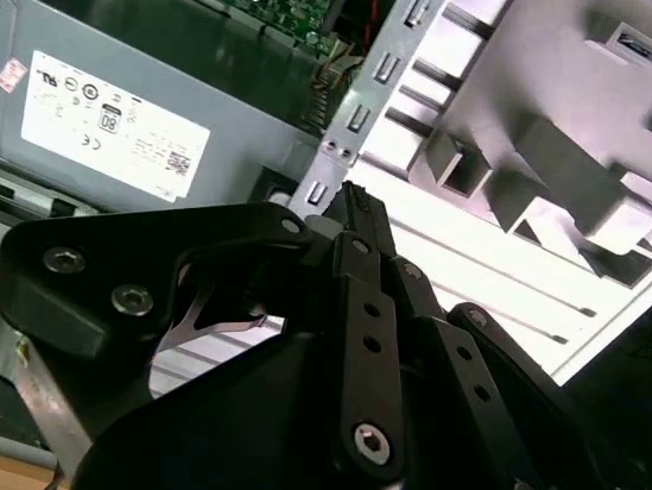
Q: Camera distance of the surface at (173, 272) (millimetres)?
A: Roughly 86 millimetres
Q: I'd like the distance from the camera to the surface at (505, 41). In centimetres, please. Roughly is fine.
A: Roughly 32 centimetres
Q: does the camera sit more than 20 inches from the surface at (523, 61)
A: No
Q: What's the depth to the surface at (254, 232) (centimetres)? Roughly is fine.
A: Roughly 11 centimetres
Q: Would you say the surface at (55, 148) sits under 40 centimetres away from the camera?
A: Yes
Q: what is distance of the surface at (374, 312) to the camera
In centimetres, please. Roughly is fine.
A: Roughly 10 centimetres
